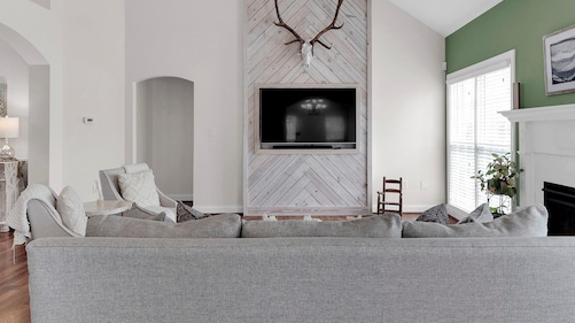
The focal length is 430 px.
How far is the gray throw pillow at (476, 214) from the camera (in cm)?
214.1
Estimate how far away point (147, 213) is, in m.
2.154
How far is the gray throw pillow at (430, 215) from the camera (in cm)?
218.9
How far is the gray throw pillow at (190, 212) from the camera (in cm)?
222.1
